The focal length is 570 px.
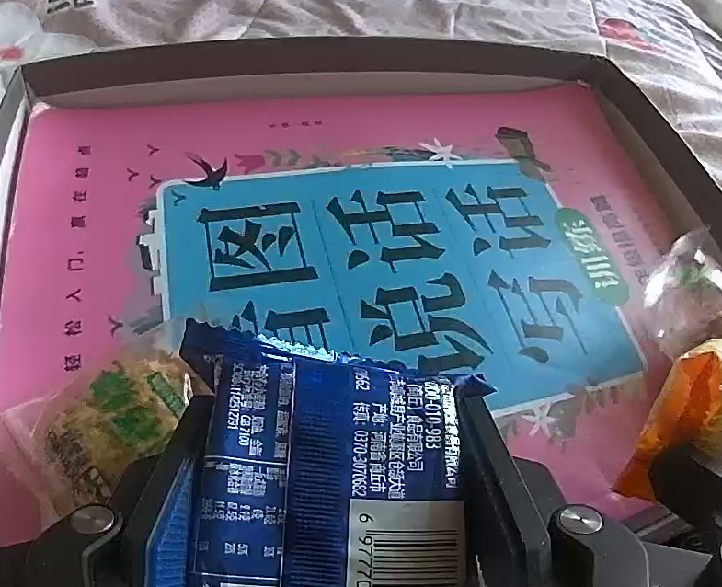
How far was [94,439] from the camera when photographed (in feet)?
0.40

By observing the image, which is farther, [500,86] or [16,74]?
[500,86]

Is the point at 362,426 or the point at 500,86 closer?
the point at 362,426

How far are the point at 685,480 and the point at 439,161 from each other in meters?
0.17

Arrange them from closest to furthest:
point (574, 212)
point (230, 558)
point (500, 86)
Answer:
1. point (230, 558)
2. point (574, 212)
3. point (500, 86)

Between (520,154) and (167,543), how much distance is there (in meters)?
0.23

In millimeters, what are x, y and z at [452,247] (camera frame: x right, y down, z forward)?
(34, -17, 213)

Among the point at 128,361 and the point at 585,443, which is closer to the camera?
the point at 128,361

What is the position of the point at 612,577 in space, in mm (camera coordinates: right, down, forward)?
(34, 39, 65)

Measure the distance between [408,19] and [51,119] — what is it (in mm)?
235

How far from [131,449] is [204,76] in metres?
0.17

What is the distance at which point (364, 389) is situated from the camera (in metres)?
0.10

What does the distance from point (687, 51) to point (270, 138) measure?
1.334 ft

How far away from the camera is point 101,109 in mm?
222

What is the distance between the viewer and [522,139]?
261 mm

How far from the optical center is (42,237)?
18.2cm

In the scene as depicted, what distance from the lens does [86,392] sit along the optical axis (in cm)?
13.0

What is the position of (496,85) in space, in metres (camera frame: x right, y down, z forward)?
(0.071, -0.107, 0.275)

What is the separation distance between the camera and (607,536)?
73 millimetres

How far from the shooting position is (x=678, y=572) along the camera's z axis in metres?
0.07

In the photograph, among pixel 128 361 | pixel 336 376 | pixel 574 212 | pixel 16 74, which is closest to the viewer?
pixel 336 376

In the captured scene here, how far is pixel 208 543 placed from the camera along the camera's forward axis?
0.08m

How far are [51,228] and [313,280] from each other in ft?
0.32
